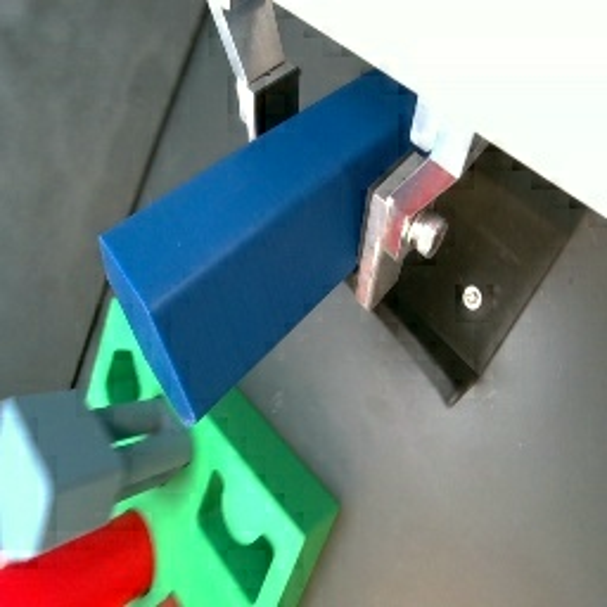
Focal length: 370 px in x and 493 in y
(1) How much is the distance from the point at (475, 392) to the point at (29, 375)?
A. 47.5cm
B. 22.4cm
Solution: A
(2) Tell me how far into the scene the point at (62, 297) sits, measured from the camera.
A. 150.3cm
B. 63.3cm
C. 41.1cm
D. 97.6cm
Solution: C
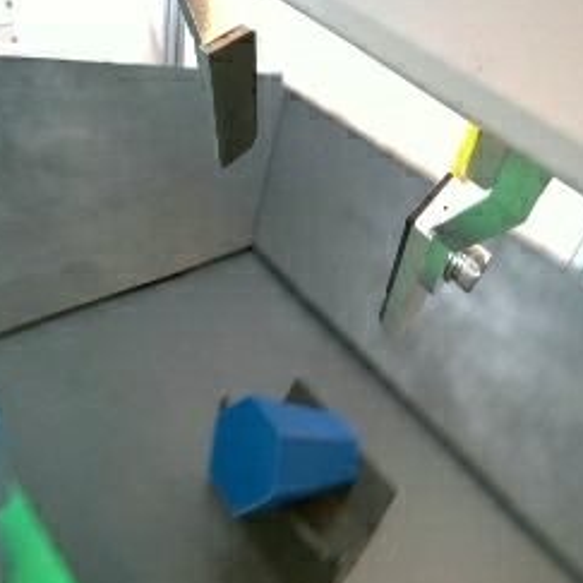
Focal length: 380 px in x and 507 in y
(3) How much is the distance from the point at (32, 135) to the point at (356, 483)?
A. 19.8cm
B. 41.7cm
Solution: B
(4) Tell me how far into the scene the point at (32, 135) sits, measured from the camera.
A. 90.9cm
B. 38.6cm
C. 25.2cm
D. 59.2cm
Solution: B
